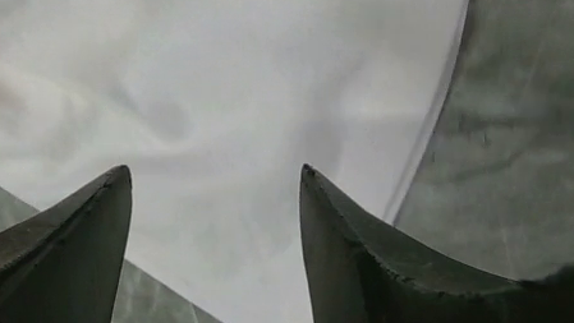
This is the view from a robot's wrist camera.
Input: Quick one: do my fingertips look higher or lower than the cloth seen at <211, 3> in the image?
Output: lower
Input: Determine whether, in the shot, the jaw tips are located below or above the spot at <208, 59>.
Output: below
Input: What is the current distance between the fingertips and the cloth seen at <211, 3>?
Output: 0.107 meters
